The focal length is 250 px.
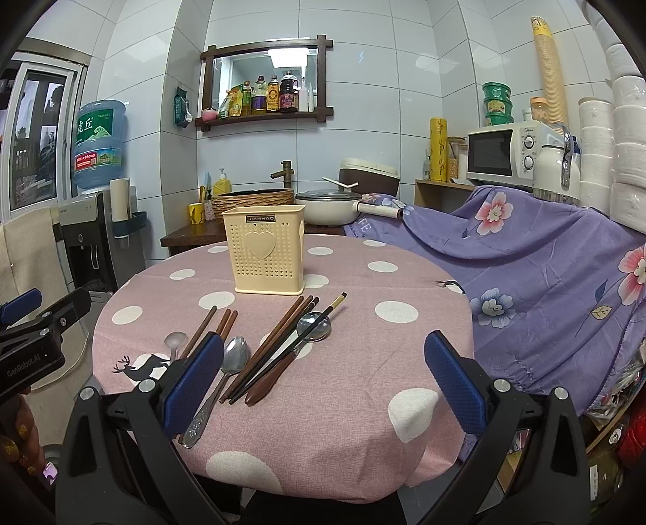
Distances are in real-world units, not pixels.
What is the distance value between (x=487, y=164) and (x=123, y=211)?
4.866ft

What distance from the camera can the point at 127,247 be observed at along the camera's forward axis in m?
0.80

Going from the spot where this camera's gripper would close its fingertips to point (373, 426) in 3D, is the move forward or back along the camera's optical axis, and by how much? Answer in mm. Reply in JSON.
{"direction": "forward", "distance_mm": 61}

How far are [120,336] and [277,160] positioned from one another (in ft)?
3.93

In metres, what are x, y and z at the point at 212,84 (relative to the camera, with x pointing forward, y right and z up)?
(1.083, -0.645, 1.036)

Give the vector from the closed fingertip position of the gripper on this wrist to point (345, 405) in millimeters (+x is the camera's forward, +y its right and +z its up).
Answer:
(88, 22, -109)

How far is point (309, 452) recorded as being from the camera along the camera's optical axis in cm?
16.5

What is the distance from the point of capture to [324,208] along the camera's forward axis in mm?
936

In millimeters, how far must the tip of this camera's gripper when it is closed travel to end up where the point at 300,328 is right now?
210

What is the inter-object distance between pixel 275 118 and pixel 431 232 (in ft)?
3.22

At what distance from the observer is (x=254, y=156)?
1.26 m

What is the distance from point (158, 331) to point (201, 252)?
424 mm

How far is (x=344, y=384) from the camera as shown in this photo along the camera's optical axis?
0.24m

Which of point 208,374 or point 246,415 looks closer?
point 208,374

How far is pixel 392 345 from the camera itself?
12.14 inches

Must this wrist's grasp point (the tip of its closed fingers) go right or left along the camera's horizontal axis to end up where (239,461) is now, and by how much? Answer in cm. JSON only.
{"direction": "left", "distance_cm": 7.2}

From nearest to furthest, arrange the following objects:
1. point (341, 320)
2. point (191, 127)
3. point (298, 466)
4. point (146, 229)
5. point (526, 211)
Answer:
1. point (298, 466)
2. point (341, 320)
3. point (526, 211)
4. point (146, 229)
5. point (191, 127)

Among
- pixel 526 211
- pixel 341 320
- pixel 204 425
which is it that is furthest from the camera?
pixel 526 211

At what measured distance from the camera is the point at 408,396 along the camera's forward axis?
0.723 feet

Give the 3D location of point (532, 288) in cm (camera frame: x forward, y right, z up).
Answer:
(44.6, 51.7, -6.9)

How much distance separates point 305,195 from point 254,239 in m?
0.60

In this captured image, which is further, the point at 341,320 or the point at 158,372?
the point at 341,320

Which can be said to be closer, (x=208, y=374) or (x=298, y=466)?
(x=208, y=374)

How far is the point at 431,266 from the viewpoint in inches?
22.41

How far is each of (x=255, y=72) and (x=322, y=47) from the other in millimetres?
414

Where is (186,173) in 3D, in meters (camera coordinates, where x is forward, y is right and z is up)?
(1.126, -0.728, 0.462)

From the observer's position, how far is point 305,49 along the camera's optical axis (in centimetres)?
105.9
